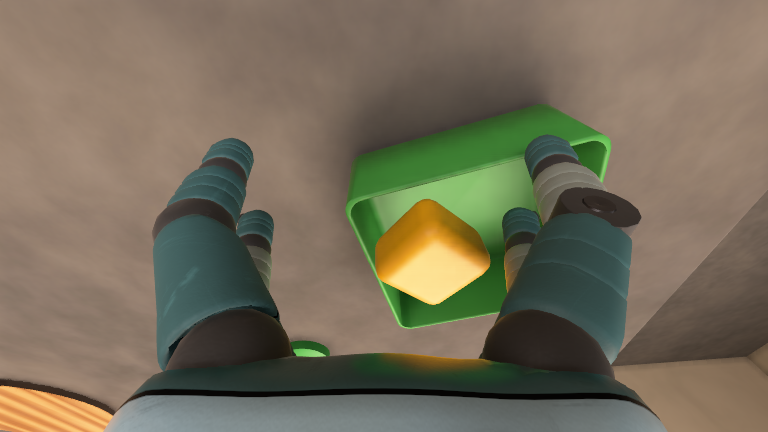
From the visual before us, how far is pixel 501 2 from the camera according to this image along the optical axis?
0.134m

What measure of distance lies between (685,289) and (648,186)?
7.693ft

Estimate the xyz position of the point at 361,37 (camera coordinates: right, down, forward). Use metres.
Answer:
(-0.012, -0.093, 0.141)

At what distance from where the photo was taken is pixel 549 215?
80mm

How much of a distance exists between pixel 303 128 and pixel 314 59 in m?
0.040

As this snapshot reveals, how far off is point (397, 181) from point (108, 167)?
0.645ft

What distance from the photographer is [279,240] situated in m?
0.225

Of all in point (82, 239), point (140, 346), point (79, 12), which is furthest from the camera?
point (140, 346)

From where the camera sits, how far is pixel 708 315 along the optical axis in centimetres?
191.6

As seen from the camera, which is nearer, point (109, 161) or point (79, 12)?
point (79, 12)

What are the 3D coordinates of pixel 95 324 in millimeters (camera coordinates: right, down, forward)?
(-310, 117, 290)

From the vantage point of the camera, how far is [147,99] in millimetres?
156

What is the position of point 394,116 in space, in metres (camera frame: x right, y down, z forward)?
(0.006, -0.061, 0.166)

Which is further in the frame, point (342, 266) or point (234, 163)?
point (342, 266)

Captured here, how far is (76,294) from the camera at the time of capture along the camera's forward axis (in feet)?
0.849

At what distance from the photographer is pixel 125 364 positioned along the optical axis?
0.346 metres

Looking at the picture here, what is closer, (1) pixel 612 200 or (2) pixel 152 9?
(1) pixel 612 200

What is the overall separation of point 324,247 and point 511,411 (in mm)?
211

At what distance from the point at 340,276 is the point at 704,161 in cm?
29.2

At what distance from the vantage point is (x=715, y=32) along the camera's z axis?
14.4 cm

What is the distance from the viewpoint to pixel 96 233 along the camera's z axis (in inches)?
8.44

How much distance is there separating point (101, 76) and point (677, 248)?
0.446 metres

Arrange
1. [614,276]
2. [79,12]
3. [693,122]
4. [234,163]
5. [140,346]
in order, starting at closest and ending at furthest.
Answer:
1. [614,276]
2. [234,163]
3. [79,12]
4. [693,122]
5. [140,346]
